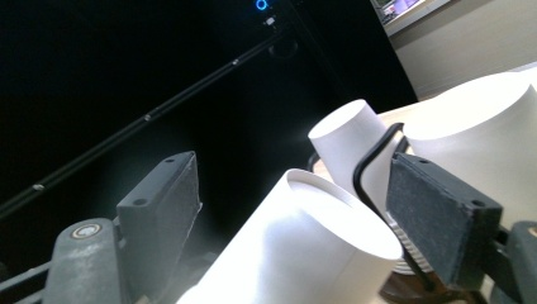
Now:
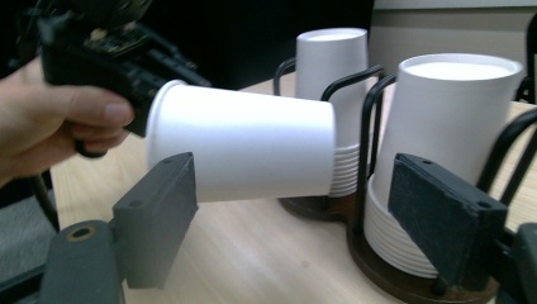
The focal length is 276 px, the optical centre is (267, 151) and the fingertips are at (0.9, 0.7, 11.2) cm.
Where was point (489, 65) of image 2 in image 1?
[497, 89]
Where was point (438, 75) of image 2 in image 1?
[444, 131]
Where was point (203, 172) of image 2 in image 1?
out of view
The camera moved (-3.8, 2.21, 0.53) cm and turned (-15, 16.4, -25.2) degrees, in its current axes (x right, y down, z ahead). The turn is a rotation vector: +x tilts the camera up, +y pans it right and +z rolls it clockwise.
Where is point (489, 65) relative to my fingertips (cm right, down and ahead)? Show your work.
In image 1: (497, 89)
Lens distortion: small
Without the rotation = (497, 89) rotated by (15, -16.4, 25.2) degrees = (412, 106)
Disparity in x = 412 - 489 = -77 px
Pixels from centre = 412 - 267 = 145 px
Depth = (focal length * move right - pixels from centre * move ahead) / disparity = (276 * (-3.8) - 145 * 0.53) / (-77) = (-1048.8 - 76.85) / (-77) = -1125.65 / (-77) = 14.6 cm
Right of the camera = (x - centre x) * depth / focal length = (489 - 267) * 14.6 / 276 = 11.7 cm
Down from the camera = (y - centre y) * depth / focal length = (65 - 151) * 14.6 / 276 = -4.5 cm
Offset = (right, down, depth) - fingertips = (11.7, -4.5, 14.6) - (0.9, 0.7, 11.2) = (10.8, -5.2, 3.4) cm
Between the fingers? no
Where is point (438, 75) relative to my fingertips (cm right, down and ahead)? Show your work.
In image 1: (444, 131)
Lens distortion: small
Without the rotation = (444, 131) rotated by (15, -16.4, 25.2) degrees = (359, 119)
Disparity in x = 359 - 438 = -79 px
Pixels from centre = 359 - 267 = 92 px
Depth = (focal length * move right - pixels from centre * move ahead) / disparity = (276 * (-3.8) - 92 * 0.53) / (-79) = (-1048.8 - 48.76) / (-79) = -1097.56 / (-79) = 13.9 cm
Right of the camera = (x - centre x) * depth / focal length = (438 - 267) * 13.9 / 276 = 8.6 cm
Down from the camera = (y - centre y) * depth / focal length = (75 - 151) * 13.9 / 276 = -3.8 cm
Offset = (right, down, depth) - fingertips = (8.6, -3.8, 13.9) - (0.9, 0.7, 11.2) = (7.7, -4.5, 2.7) cm
Between the fingers? no
